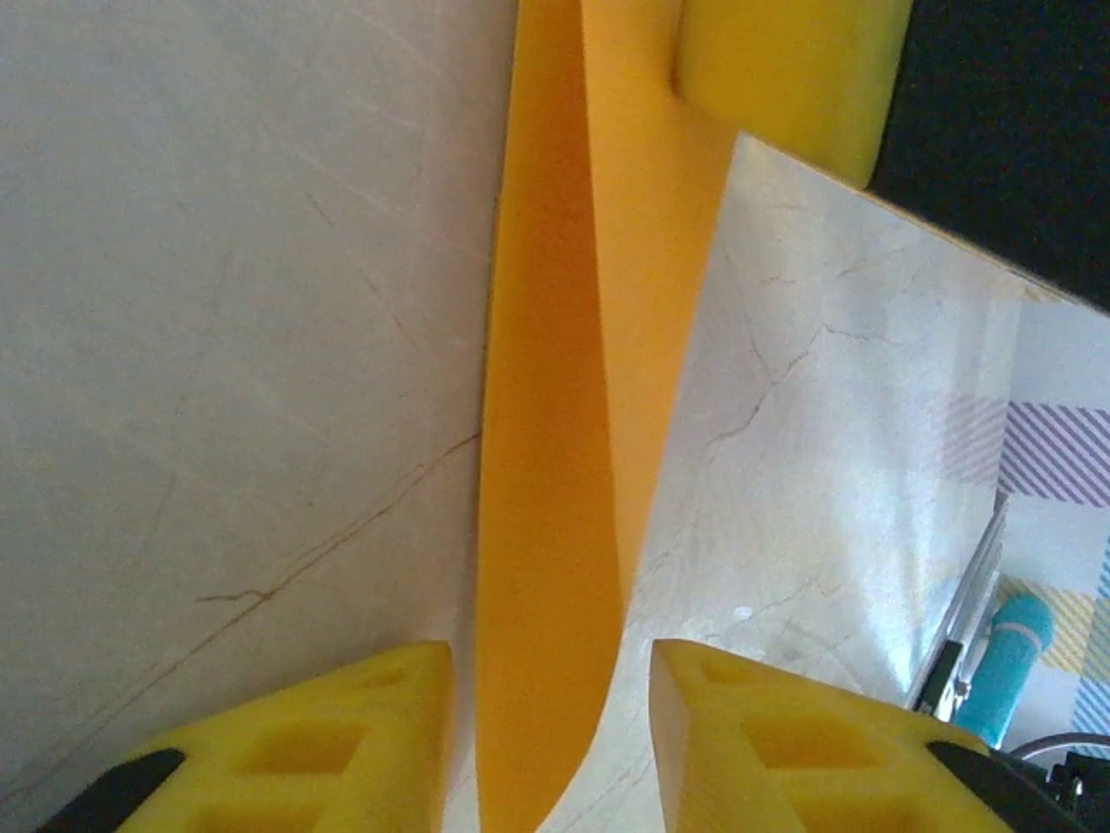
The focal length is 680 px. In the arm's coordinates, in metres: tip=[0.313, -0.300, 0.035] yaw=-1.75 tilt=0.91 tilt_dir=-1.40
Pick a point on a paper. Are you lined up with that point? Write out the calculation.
Paper: at (555, 523)
Where the gripper would land if lowered straight down: (494, 651)
Error right in the image ≈ 0.010 m
Error up in the image ≈ 0.018 m
Image right, in the arm's axes = (cos(yaw), sin(yaw)) = (cos(-1.75), sin(-1.75)) = (-0.178, -0.984)
Image up, in the arm's axes = (-sin(yaw), cos(yaw)) = (0.984, -0.178)
Move = error right × image right + error up × image up = 0.010 × (-0.178, -0.984) + 0.018 × (0.984, -0.178) = (0.016, -0.013) m
Target = tip + move = (0.313, -0.300) + (0.016, -0.013) = (0.329, -0.313) m
Distance to move = √(0.016² + (-0.013)²) = 0.021 m
Lined up (within 0.02 m)? 0.021 ≥ 0.02, so no
